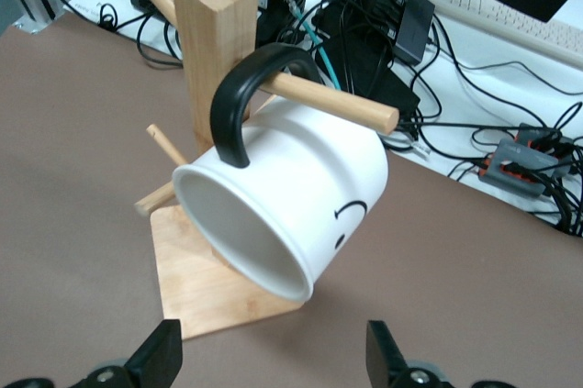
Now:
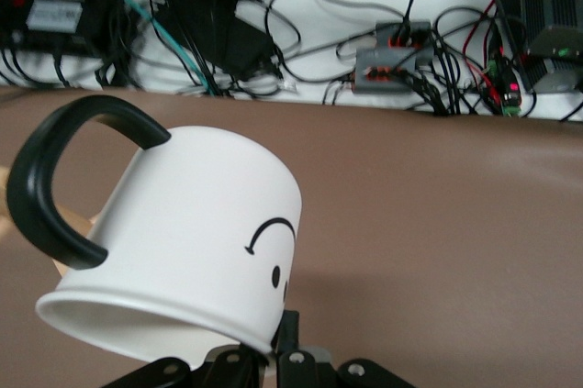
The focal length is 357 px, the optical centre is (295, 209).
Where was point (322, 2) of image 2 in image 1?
[467, 86]
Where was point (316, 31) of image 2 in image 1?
[455, 110]
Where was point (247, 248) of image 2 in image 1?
moved
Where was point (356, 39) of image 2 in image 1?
[491, 131]
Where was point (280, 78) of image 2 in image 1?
[415, 139]
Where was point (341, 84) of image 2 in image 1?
[472, 166]
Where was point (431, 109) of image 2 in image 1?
[554, 221]
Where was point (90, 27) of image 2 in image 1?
[262, 32]
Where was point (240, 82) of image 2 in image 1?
hidden
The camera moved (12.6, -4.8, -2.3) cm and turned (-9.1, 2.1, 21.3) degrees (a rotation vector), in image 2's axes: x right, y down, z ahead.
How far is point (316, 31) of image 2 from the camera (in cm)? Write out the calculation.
Match in image 1: (455, 110)
Lens distortion: small
Without the rotation = (455, 110) rotated by (9.1, -2.1, -21.3) degrees = (391, -5)
Parallax in x = 391 − 316 = 75 px
Pixels from centre = 391 − 295 = 96 px
Depth = (focal length × move right − pixels from centre × move ahead) / parallax = (357 × 12.6 − 96 × (-2.3)) / 75 = (4498.2 − (-220.8)) / 75 = 4719 / 75 = 62.9 cm
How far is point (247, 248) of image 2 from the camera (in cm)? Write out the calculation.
Match in image 1: it moved, so can't triangulate
Estimated depth ≈ 12.3 cm
